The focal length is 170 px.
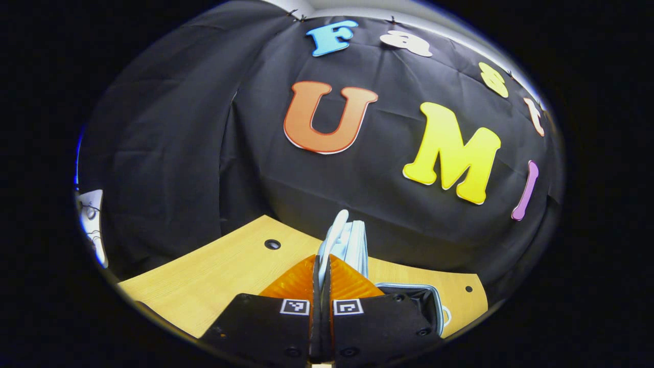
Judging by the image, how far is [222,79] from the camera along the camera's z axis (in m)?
0.405

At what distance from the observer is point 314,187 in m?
0.511

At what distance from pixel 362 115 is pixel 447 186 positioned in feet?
1.177

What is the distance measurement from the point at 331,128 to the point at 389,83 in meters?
0.272

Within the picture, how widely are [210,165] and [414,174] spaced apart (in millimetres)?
726

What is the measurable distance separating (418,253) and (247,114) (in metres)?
0.859

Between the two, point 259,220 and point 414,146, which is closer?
point 414,146

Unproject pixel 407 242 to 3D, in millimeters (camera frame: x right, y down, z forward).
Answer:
(266, 209, 454)

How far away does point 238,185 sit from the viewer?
0.600 m

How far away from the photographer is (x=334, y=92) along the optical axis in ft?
1.491

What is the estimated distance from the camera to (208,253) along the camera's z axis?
1.001 feet

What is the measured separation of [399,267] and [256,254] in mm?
467

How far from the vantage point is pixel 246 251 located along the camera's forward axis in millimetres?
375

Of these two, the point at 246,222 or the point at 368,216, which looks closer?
the point at 368,216

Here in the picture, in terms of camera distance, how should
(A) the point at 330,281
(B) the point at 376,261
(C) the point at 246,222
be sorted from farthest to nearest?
(C) the point at 246,222 > (B) the point at 376,261 > (A) the point at 330,281

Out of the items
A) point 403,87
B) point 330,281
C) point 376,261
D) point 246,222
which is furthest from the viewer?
point 246,222

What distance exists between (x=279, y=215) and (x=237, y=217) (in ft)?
0.767

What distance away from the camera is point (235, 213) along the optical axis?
25.14 inches

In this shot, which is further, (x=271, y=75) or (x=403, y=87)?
(x=271, y=75)

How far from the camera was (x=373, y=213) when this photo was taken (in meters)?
0.471

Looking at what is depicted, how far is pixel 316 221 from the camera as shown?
0.533 m

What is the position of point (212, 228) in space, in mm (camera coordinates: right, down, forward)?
(-517, 221, 577)

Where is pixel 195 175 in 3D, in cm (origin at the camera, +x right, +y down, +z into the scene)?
(-51.7, -4.6, 48.4)
